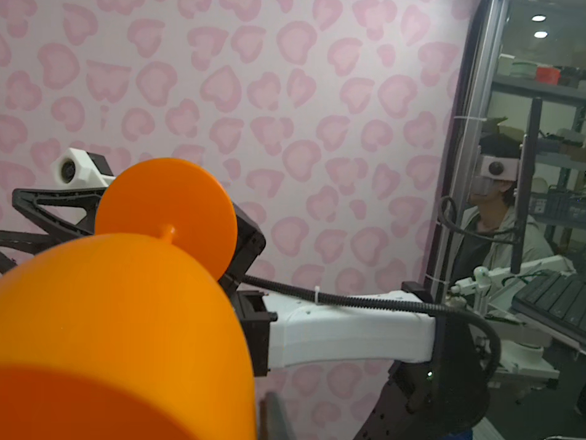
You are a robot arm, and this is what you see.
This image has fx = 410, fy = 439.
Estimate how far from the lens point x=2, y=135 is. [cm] I'd say 66 centimeters.
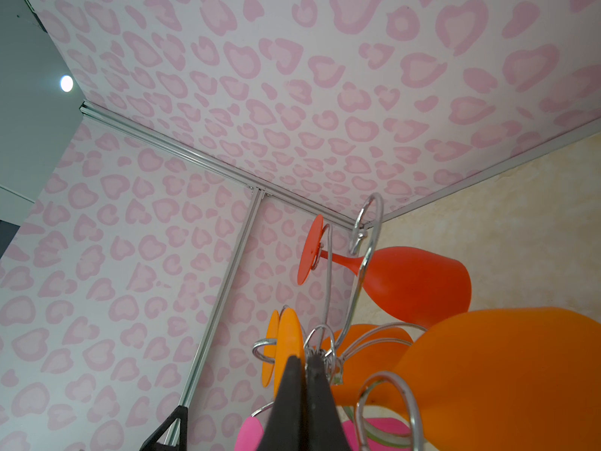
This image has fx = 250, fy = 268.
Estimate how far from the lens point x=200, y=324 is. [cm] I'd say 75 centimeters.
